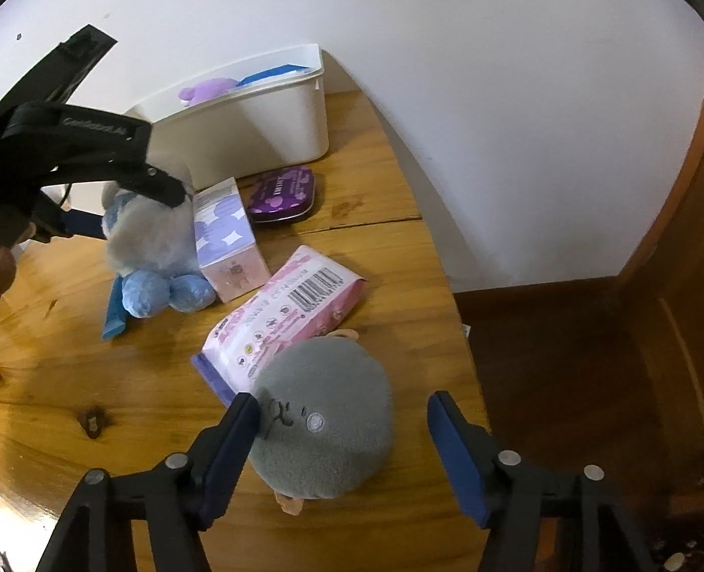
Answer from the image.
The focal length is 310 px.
how far between pixel <467, 494> and pixel <534, 380>
Report lengths in centimeters.
Answer: 89.4 centimetres.
Given pixel <534, 380> and pixel <407, 561>, return the one closer to the camera.
Answer: Pixel <407, 561>.
What distance separates pixel <565, 101> from the camera in centimeters?
Answer: 40.5 centimetres.
